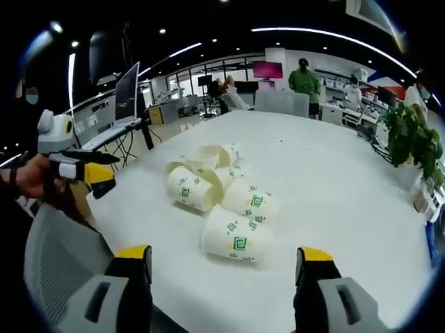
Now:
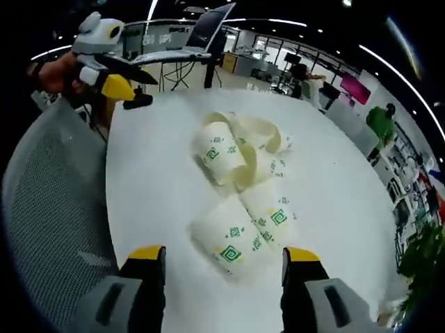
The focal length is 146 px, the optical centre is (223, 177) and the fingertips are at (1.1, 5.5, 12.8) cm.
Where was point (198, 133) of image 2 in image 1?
[167, 184]
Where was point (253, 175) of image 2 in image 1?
[222, 188]
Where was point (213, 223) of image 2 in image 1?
[212, 229]
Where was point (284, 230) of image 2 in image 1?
[267, 207]
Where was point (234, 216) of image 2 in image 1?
[224, 216]
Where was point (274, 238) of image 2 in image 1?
[264, 216]
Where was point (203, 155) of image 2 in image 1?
[180, 197]
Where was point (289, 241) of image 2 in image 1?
[276, 212]
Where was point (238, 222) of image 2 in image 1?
[229, 219]
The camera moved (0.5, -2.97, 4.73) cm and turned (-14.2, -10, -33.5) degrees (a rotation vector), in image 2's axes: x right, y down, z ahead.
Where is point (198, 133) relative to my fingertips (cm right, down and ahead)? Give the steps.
Match in image 1: (167, 184)
Lens distortion: small
Without the rotation = (167, 184) rotated by (14.2, 10, 33.5) degrees = (207, 125)
Shift in x = 207 - 198 = 9 px, too small to triangulate
Depth by eye: about 23.3 cm
Right of the camera: about -4.2 cm
Down from the camera: about -7.3 cm
Offset = (right, down, depth) - fingertips = (-4.2, -7.3, 23.3) - (1.1, 5.5, 12.8) = (-5.3, -12.8, 10.5) cm
Between the fingers? no
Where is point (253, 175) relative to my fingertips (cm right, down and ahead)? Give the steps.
Match in image 1: (222, 188)
Lens distortion: small
Without the rotation = (222, 188) rotated by (14.2, 10, 33.5) degrees = (251, 158)
Shift in y = 158 - 175 = -17 px
Pixels from centre = 158 - 177 = -19 px
Depth = (focal length * move down - pixels from centre * move ahead) / shift = (146 * (-2.97) - (-19) * 4.73) / (-17) = (-433.62 - (-89.87)) / (-17) = -343.75 / (-17) = 20.2 cm
Right of the camera = (x - centre x) * depth / focal length = (253 - 223) * 20.2 / 146 = 4.2 cm
Down from the camera = (y - centre y) * depth / focal length = (175 - 177) * 20.2 / 146 = -0.3 cm
Offset = (right, down, depth) - fingertips = (4.2, -0.3, 20.2) - (1.1, 5.5, 12.8) = (3.1, -5.8, 7.4) cm
Between the fingers? no
